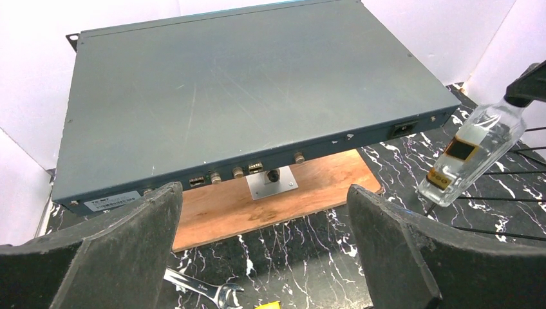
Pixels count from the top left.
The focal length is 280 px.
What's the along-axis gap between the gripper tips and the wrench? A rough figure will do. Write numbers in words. forty-one millimetres
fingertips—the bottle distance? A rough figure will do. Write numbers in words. four hundred millimetres
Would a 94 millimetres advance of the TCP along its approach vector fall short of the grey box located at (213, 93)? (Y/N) Y
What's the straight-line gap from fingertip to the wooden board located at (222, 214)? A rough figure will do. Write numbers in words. four hundred twenty-nine millimetres
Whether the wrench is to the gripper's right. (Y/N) N
